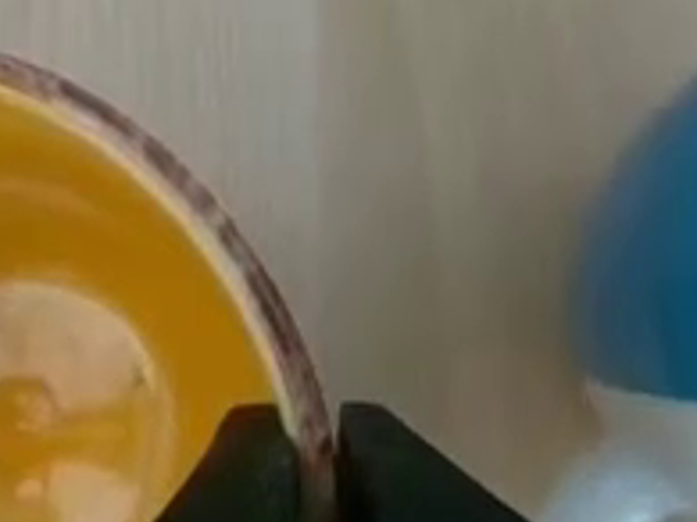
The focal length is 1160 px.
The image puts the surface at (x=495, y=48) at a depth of 9 in.
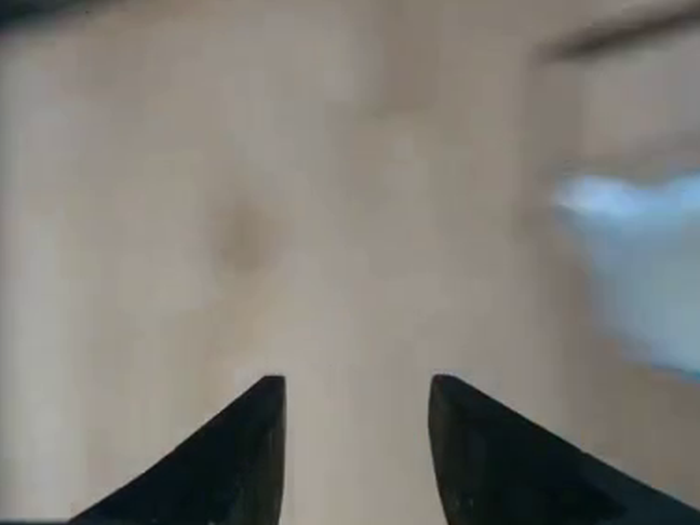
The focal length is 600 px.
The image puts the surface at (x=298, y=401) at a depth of 17 in.
